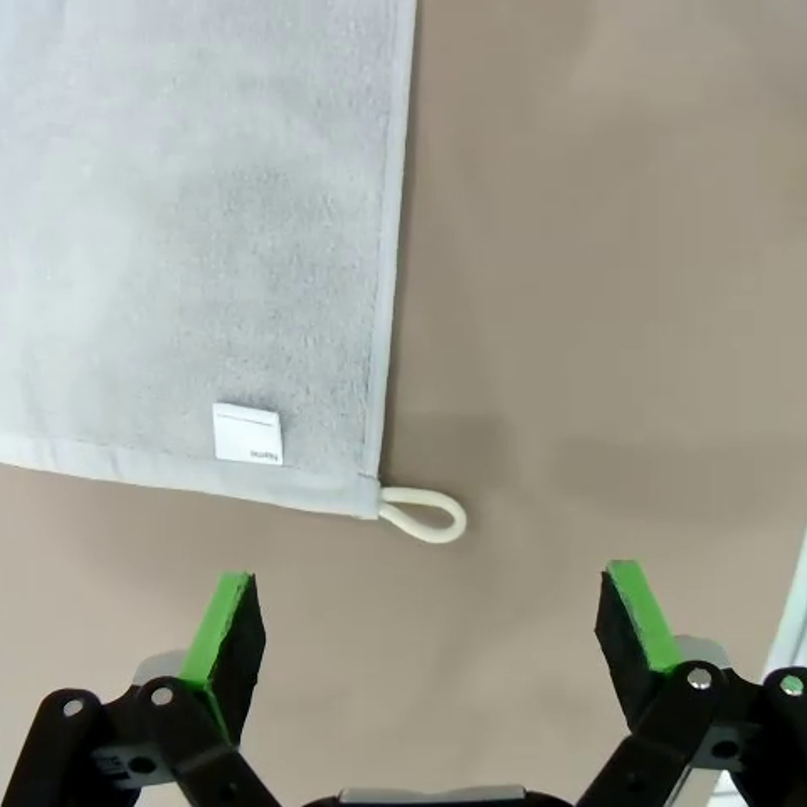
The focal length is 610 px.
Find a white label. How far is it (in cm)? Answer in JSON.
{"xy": [247, 432], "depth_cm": 25.3}
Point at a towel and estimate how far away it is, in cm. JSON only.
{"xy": [150, 189], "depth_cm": 23.6}
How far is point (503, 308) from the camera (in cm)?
23.2
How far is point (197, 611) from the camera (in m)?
0.276
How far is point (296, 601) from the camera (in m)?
0.268
